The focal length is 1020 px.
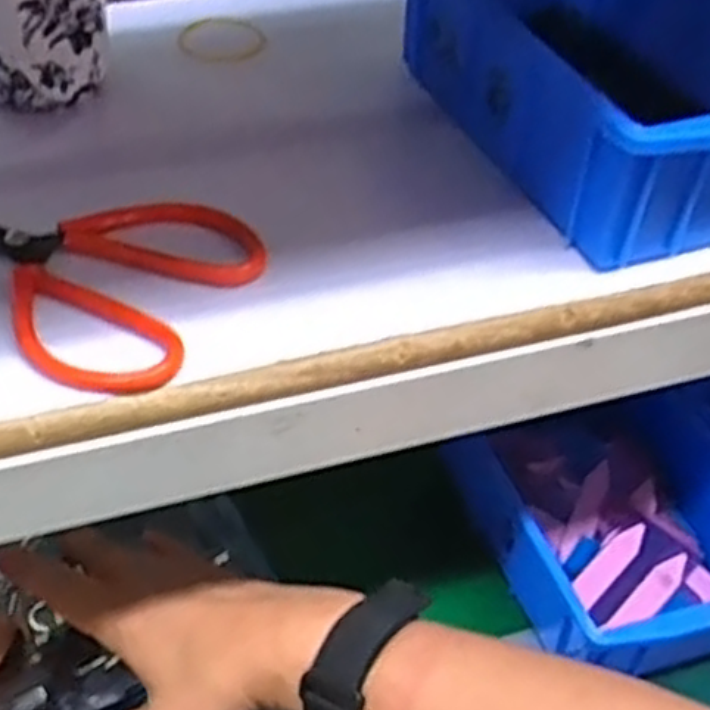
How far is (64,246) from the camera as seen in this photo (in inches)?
15.21

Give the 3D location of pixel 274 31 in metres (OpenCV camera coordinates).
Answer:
(-0.041, -0.164, 0.529)

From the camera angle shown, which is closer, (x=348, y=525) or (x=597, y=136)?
(x=597, y=136)

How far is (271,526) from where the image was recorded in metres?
0.805

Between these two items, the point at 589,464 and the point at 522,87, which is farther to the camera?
the point at 589,464

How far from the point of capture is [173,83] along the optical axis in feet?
1.657

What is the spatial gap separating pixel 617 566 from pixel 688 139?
0.907 feet

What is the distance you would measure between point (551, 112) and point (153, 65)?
0.210 meters

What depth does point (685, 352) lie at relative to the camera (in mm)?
598

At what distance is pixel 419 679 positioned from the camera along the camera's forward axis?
386 mm

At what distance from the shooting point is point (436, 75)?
48.5 cm

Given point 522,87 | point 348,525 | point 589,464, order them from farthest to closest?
1. point 348,525
2. point 589,464
3. point 522,87

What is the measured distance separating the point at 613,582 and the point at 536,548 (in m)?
0.067

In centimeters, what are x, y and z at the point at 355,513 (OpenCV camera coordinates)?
(0.0, 12.6, 80.1)

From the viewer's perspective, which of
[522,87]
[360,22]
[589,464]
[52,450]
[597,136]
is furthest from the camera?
[589,464]

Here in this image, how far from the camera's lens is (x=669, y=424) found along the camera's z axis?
59.4cm

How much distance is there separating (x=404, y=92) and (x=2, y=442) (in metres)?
0.270

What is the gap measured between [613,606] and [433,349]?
0.826 ft

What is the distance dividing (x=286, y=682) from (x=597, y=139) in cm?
24.2

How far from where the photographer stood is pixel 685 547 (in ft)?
1.848

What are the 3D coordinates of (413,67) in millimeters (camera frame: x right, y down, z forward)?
(27, -137, 501)

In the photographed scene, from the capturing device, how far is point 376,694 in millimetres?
390

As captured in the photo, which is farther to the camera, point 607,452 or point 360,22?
point 607,452
